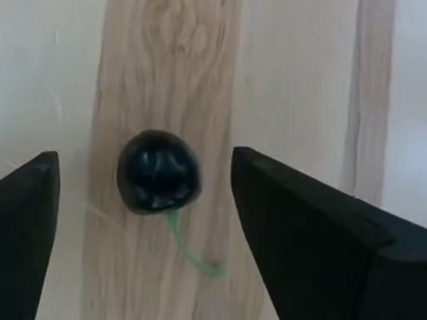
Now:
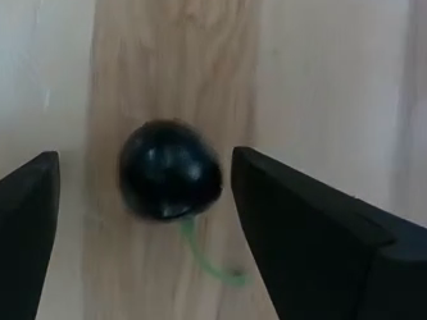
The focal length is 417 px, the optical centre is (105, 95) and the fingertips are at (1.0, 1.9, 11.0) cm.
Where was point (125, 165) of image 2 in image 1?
[123, 166]
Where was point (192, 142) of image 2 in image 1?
[180, 148]
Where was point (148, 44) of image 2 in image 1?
[144, 68]
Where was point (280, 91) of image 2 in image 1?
[251, 112]
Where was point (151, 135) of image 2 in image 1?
[146, 141]
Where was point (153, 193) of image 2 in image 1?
[145, 190]
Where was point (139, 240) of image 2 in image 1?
[132, 230]
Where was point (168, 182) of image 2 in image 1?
[158, 180]
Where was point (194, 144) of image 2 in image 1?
[181, 149]
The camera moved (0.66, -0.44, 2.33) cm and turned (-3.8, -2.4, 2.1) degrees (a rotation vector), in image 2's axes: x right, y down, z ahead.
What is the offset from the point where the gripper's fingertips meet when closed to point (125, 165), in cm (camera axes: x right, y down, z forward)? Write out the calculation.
Same point in image 1: (123, 166)
Lens distortion: small
Corrected for the turn = (123, 166) rotated by (3.8, 2.4, -2.1) degrees = (142, 137)
Parallax in y = 137 - 165 = -28 px
Pixels from centre = 137 - 95 = 42 px
Depth = (focal length · move down - pixels from centre · move ahead) / parallax = (417 · (-0.44) - 42 · 2.33) / (-28) = (-183.48 - 97.86) / (-28) = -281.34 / (-28) = 10.0 cm
Right of the camera = (x - centre x) · depth / focal length = (125 - 105) · 10.0 / 417 = 0.5 cm
Down from the camera = (y - centre y) · depth / focal length = (165 - 95) · 10.0 / 417 = 1.7 cm
From the fingertips = (right, down, depth) - fingertips = (0.5, 1.7, 10.0) - (1.0, 1.9, 11.0) = (-0.5, -0.2, -1.0) cm
If I closed now, would that point be between the fingertips? yes
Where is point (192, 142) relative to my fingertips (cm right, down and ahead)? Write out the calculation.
Same point in image 1: (180, 148)
Lens distortion: small
Corrected for the turn = (180, 148) rotated by (3.8, 2.4, -2.1) degrees = (199, 117)
Parallax in y = 117 - 142 = -25 px
Pixels from centre = 117 - 95 = 22 px
Depth = (focal length · move down - pixels from centre · move ahead) / parallax = (417 · (-0.44) - 22 · 2.33) / (-25) = (-183.48 - 51.26) / (-25) = -234.74 / (-25) = 9.4 cm
Right of the camera = (x - centre x) · depth / focal length = (192 - 105) · 9.4 / 417 = 2.0 cm
Down from the camera = (y - centre y) · depth / focal length = (142 - 95) · 9.4 / 417 = 1.1 cm
From the fingertips = (right, down, depth) - fingertips = (2.0, 1.1, 9.4) - (1.0, 1.9, 11.0) = (1.0, -0.8, -1.6) cm
If I closed now, would that point be between the fingertips? maybe
